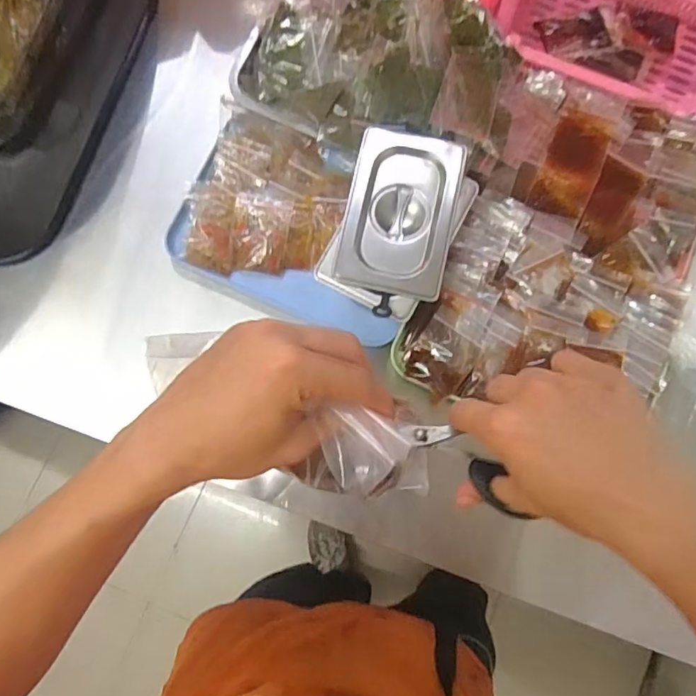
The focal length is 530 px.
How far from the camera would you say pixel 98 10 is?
0.723 metres

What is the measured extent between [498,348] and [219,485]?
0.929 metres

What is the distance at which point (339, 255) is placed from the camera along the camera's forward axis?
1.822 ft

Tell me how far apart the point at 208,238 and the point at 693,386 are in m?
0.582

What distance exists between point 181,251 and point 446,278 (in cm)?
31.5

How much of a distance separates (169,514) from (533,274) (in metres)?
1.052

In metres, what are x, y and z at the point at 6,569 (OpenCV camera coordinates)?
(-0.167, 0.109, 0.255)

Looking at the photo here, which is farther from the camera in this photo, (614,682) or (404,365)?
(614,682)

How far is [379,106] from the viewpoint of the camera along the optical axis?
64.1cm

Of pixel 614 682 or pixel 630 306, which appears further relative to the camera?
pixel 614 682

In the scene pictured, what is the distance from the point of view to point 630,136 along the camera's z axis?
0.668 metres

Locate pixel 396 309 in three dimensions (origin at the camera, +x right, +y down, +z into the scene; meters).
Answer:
(0.050, -0.038, 0.543)

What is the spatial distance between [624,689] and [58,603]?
1.362 meters

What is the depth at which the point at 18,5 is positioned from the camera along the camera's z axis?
65.2 centimetres

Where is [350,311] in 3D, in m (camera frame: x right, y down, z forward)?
(0.003, -0.043, 0.643)

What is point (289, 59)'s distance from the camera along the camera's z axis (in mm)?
667

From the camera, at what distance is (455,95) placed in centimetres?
62.5

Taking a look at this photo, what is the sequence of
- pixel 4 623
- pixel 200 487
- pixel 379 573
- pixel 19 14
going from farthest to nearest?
pixel 200 487 → pixel 379 573 → pixel 19 14 → pixel 4 623

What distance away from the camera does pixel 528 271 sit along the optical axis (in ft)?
2.060

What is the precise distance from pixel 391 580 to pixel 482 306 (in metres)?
0.786

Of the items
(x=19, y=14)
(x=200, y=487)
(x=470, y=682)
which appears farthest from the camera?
(x=200, y=487)

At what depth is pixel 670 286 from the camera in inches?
23.94
